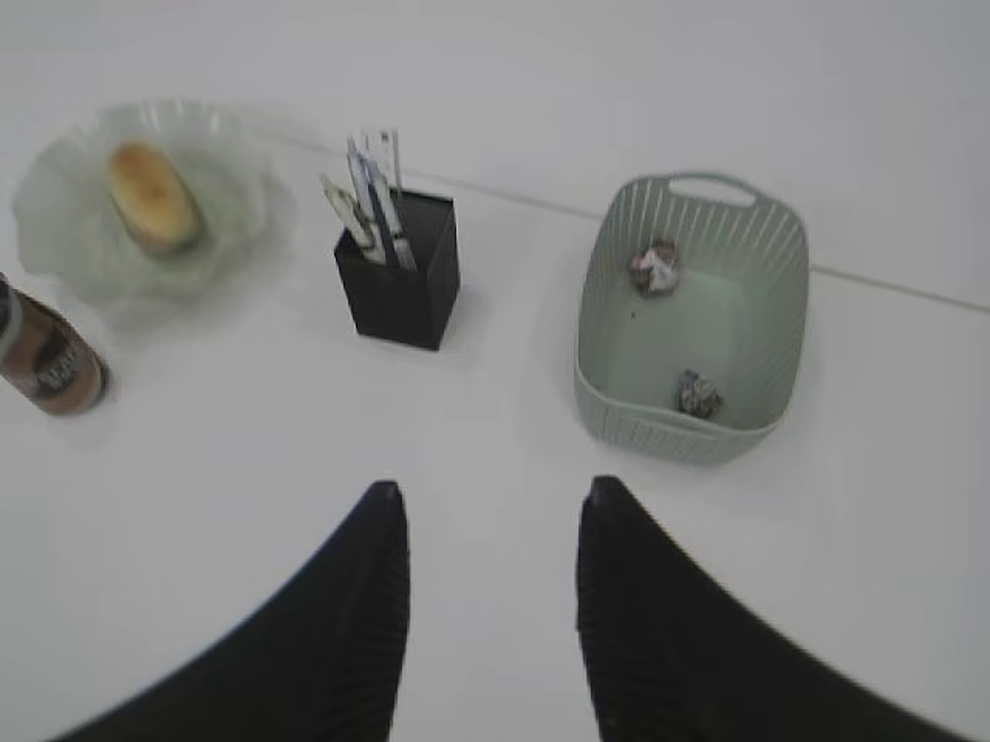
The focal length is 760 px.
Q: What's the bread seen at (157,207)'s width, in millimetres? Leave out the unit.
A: 56
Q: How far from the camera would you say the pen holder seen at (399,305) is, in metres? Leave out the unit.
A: 0.585
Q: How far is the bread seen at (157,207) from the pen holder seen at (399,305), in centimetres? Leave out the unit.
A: 22.7
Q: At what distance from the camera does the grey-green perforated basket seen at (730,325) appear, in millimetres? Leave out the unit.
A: 638
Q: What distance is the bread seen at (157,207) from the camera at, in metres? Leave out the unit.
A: 0.633
